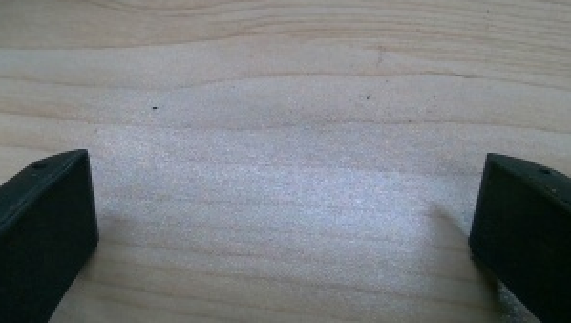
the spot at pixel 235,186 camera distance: 14 cm
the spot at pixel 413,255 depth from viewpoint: 13 cm
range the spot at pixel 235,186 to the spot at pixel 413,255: 6 cm
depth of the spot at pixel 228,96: 15 cm
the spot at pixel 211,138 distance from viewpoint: 14 cm
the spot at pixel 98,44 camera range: 16 cm
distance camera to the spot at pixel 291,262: 13 cm
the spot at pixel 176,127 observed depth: 14 cm
